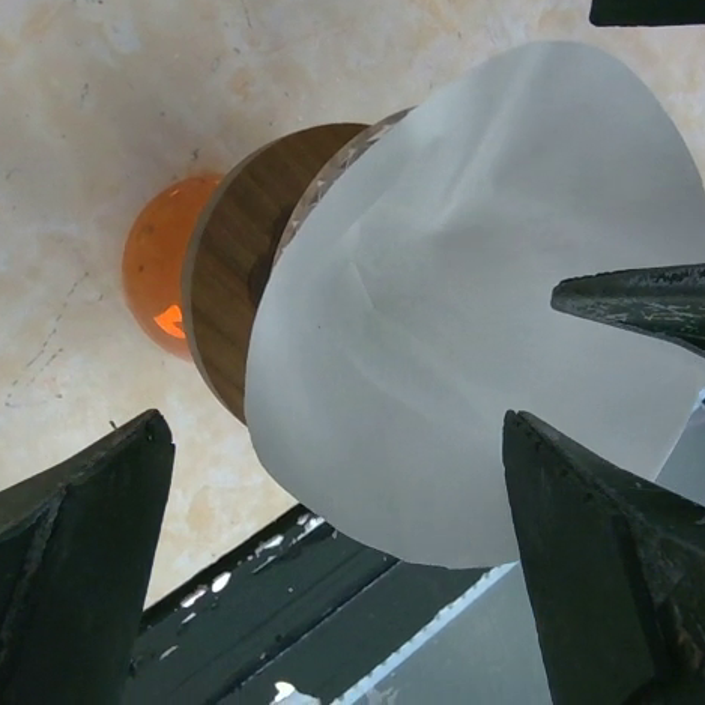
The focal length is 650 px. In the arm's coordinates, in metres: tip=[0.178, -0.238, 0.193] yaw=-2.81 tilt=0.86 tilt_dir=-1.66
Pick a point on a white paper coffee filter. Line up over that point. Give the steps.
White paper coffee filter: pixel (526, 187)
Where the gripper would land: (336, 428)
Offset right in the image ≈ 0.033 m
Offset up in the image ≈ 0.054 m
Image right, in the arm's axes = (cos(yaw), sin(yaw)) = (cos(-2.81), sin(-2.81)) = (-0.946, -0.326)
Image up, in the arm's axes = (-sin(yaw), cos(yaw)) = (0.326, -0.946)
Move = offset right × image right + offset up × image up = 0.033 × (-0.946, -0.326) + 0.054 × (0.326, -0.946) = (-0.014, -0.062) m
New position = tip + move = (0.178, -0.238) + (-0.014, -0.062) = (0.164, -0.300) m
Distance to move = √((-0.014)² + (-0.062)²) = 0.064 m
Lined up to begin with (within 0.02 m)? 0.064 ≥ 0.02, so no
